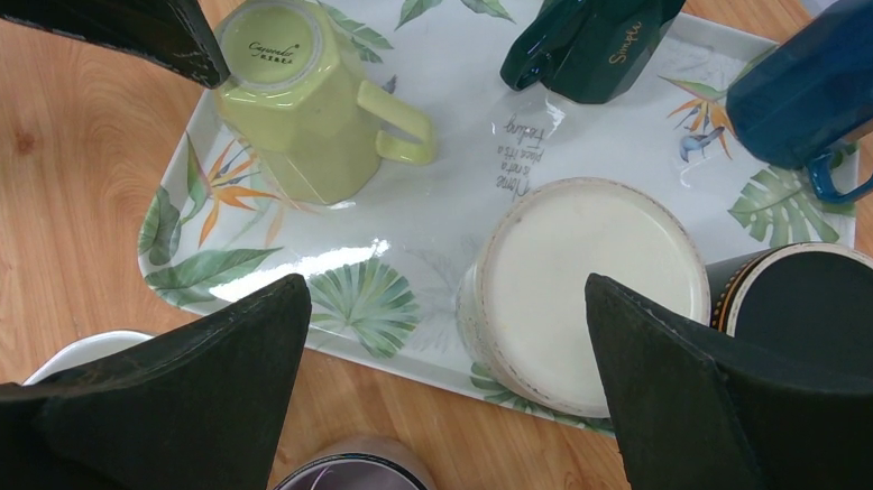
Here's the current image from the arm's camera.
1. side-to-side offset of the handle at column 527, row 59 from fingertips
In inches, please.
right: 2.1 in
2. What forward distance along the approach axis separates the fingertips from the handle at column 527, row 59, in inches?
7.6 in
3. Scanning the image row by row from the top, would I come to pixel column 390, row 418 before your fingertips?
no
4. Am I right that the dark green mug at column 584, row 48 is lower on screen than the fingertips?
no
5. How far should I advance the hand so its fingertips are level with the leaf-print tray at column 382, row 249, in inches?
4.2 in
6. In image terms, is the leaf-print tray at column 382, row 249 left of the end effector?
yes
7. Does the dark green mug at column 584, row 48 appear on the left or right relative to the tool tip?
right
